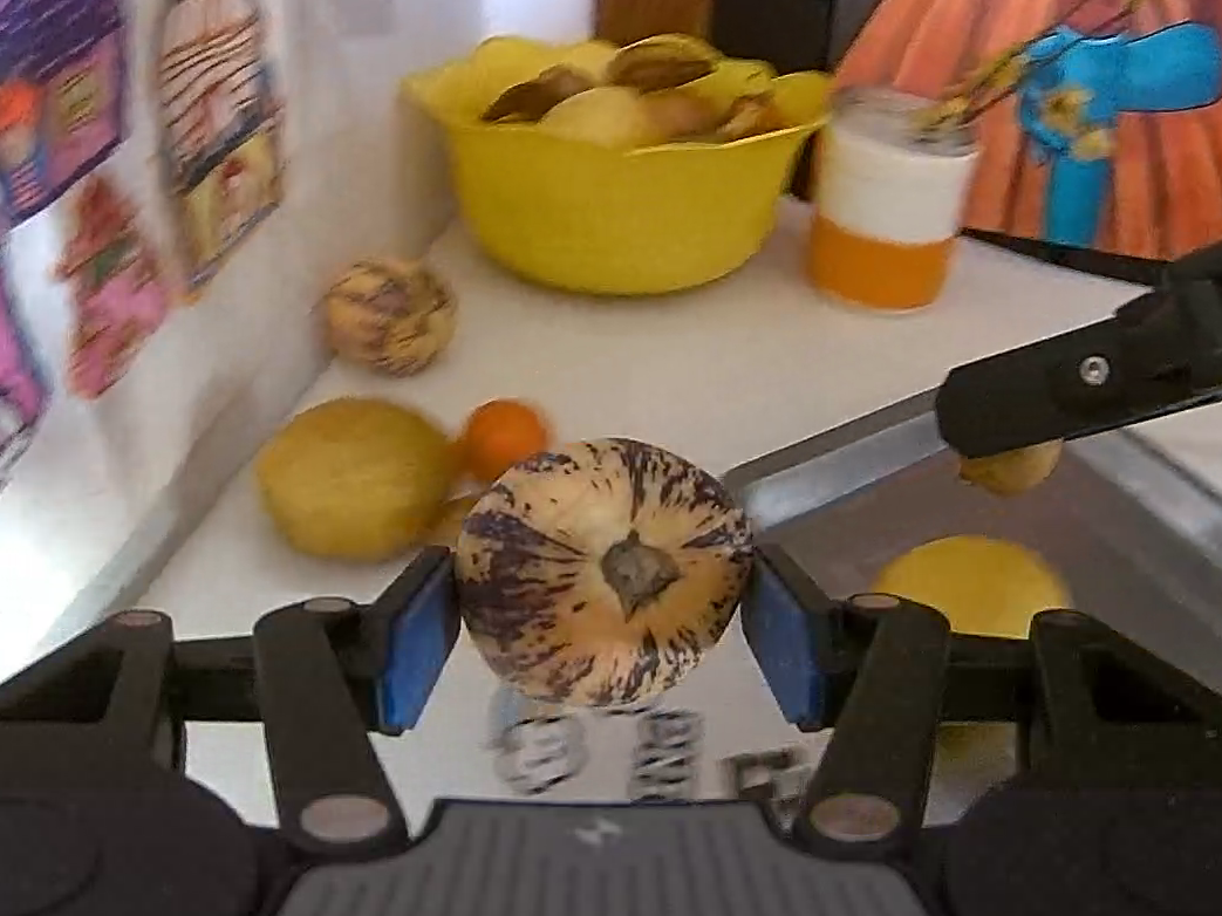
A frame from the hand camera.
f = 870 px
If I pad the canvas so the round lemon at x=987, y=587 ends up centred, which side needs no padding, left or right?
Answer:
left
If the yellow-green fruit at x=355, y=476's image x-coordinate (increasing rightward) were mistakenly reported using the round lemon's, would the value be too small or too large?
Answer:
too large
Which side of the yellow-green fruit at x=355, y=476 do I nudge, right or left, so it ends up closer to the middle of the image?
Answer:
left
